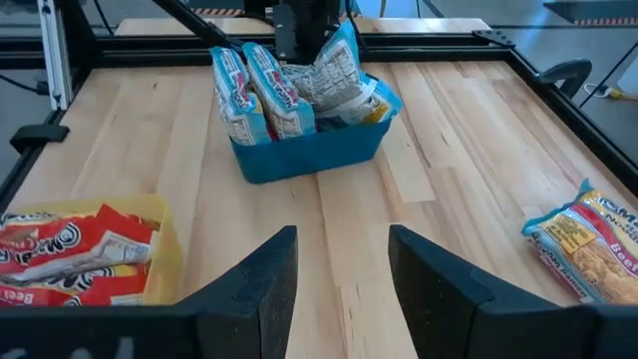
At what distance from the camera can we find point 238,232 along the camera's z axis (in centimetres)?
32.9

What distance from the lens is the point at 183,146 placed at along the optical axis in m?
0.41

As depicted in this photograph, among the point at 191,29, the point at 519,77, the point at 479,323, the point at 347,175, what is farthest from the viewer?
the point at 519,77

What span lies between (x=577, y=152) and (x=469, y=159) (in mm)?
159

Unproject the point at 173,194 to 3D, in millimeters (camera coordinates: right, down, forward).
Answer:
(-159, 15, 357)

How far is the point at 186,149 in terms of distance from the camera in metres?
0.41

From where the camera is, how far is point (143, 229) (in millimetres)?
236

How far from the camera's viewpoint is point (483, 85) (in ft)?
1.77

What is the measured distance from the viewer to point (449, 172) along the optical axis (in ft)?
1.32

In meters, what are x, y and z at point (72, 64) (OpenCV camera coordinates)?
(-0.365, -0.175, 0.476)

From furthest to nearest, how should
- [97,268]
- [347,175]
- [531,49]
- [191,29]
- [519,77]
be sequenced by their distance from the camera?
[531,49] > [519,77] > [191,29] > [347,175] > [97,268]

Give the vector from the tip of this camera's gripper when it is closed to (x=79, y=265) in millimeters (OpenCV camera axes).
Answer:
(-156, 33, 87)

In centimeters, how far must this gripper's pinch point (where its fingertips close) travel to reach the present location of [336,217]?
23.9

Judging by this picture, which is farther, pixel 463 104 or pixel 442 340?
pixel 463 104

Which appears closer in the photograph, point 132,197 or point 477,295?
point 477,295

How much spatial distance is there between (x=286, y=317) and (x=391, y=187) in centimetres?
31.0

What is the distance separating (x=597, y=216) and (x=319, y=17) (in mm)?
443

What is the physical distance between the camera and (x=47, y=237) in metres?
0.19

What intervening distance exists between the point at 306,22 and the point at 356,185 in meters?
0.30

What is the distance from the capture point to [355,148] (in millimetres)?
374

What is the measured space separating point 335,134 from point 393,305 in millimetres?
178

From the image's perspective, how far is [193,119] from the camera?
0.45m

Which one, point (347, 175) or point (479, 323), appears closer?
point (479, 323)

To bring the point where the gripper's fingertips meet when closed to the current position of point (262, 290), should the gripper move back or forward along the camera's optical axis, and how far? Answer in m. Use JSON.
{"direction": "back", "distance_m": 0.047}

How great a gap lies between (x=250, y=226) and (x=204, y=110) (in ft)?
0.71

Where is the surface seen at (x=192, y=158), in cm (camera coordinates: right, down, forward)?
(-15.3, -2.9, 39.6)

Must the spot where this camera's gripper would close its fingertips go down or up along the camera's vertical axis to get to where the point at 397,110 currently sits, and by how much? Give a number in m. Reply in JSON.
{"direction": "up", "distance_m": 0.096}
